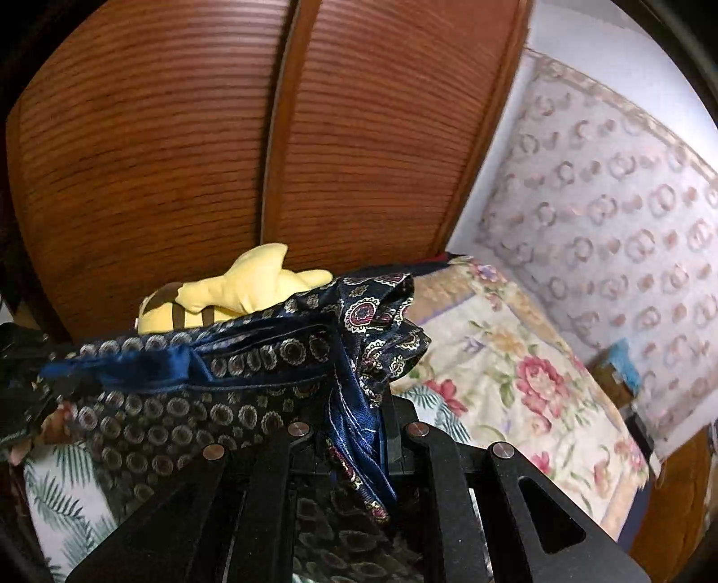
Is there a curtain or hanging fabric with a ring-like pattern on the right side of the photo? Yes, a pale fabric with a ring-like pattern hangs on the right side.
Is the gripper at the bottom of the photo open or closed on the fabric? The gripper appears to be closed on the dark fabric.
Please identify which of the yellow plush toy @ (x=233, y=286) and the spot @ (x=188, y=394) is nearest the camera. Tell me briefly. The spot @ (x=188, y=394) is in front.
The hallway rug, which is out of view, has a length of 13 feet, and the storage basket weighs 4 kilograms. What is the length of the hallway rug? The hallway rug is 13 feet long.
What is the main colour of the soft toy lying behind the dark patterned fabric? Yellow with dark brown stripes
